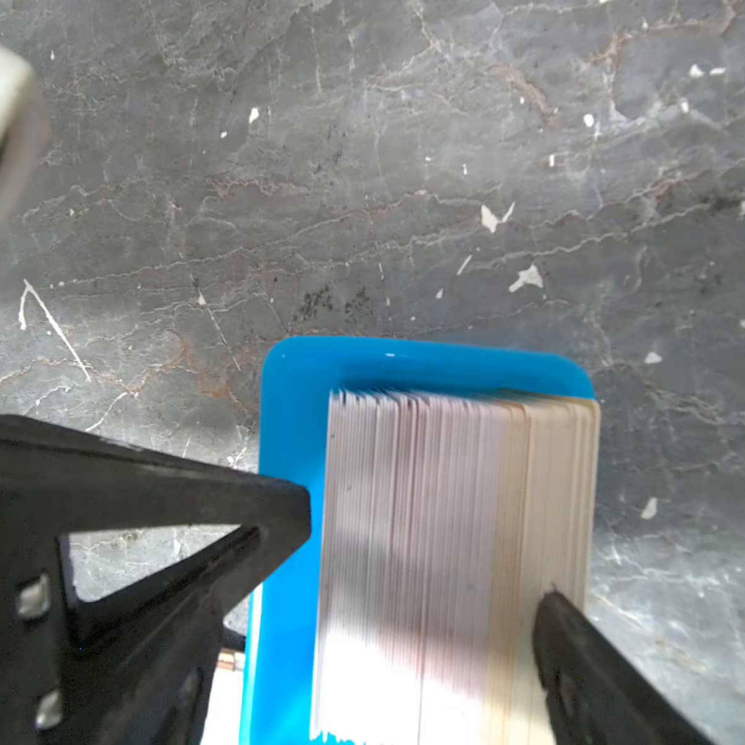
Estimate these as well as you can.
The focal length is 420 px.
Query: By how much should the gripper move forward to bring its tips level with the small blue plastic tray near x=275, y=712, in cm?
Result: 1.2 centimetres
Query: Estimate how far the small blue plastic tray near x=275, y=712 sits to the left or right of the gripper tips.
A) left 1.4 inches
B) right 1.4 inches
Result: A
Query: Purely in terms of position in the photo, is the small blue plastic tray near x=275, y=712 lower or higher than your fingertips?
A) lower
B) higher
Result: A
